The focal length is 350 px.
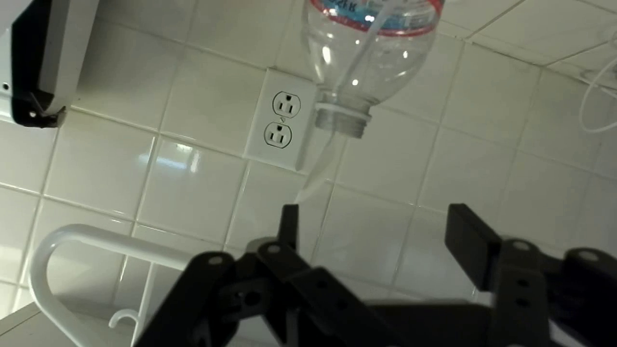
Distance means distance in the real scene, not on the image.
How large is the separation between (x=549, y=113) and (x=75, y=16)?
0.567 meters

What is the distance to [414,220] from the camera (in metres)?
0.459

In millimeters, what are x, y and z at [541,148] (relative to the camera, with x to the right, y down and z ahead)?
(305, -37, 468)

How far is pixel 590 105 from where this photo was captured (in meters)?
0.470

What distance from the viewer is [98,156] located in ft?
1.382

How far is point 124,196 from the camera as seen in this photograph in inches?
16.80

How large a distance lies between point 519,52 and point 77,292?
620 mm

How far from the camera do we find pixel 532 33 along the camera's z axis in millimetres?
395

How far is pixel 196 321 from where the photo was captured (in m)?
0.086

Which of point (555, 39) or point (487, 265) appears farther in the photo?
point (555, 39)

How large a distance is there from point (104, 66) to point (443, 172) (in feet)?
1.421

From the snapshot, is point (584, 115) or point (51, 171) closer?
point (51, 171)

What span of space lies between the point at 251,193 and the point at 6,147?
0.288 metres

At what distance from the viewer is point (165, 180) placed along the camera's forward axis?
0.429 m

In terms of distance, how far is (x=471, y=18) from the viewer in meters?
0.399

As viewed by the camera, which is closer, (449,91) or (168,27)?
(168,27)

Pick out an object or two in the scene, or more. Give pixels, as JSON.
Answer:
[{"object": "thin white strip", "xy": [315, 176]}, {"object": "clear bottle", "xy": [405, 53]}]

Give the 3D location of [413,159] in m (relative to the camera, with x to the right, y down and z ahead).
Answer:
(0.132, -0.021, 0.454)
